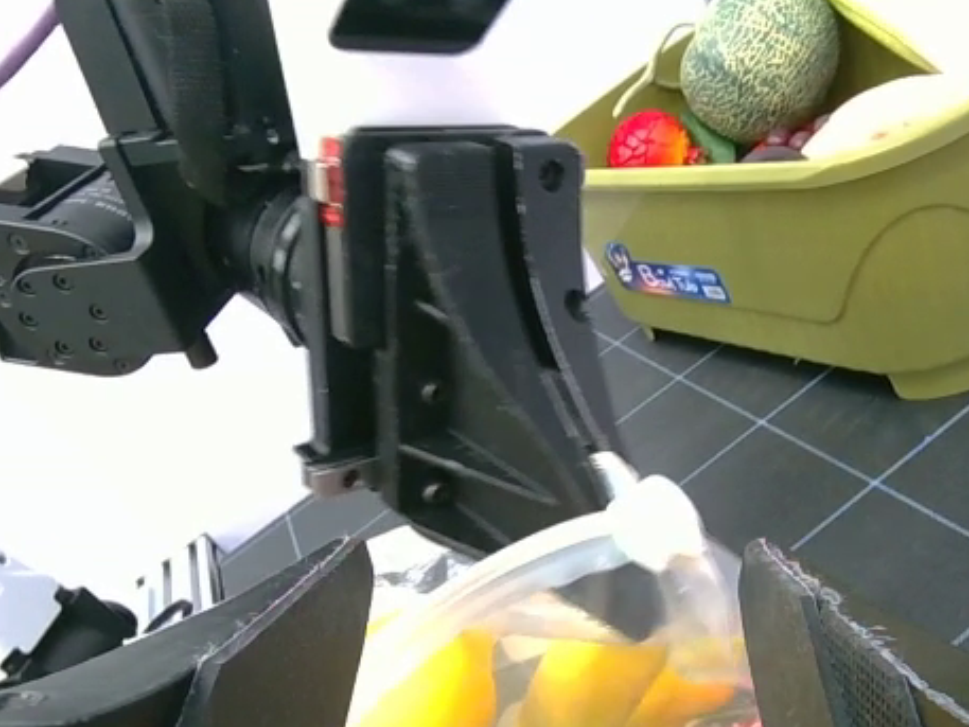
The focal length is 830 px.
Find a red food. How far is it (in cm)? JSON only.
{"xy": [652, 138], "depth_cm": 64.5}
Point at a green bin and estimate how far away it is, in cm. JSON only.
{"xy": [906, 257], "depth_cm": 41.8}
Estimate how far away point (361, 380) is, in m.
0.222
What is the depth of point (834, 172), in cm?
38.8
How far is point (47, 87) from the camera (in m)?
0.619
